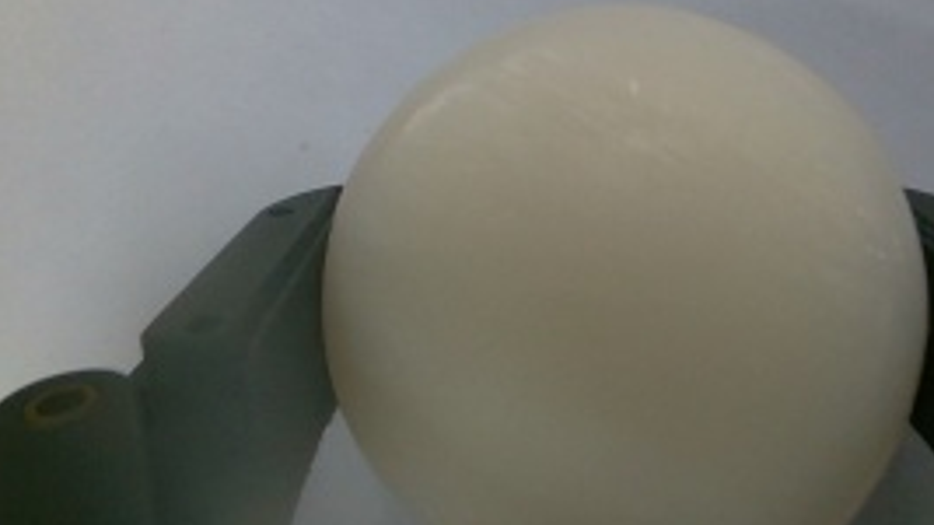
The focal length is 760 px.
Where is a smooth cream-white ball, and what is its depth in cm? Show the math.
Position in the image: (627, 264)
Endpoints: (327, 308), (925, 308)
Span in the image = 925 - 327 = 598 px
Real span ≈ 6.2 cm
Distance = focal length · real span / span in the image = 760 · 6.2 / 598 = 7.9 cm
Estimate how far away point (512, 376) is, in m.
0.08
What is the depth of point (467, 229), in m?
0.07
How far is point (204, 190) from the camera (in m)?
0.13
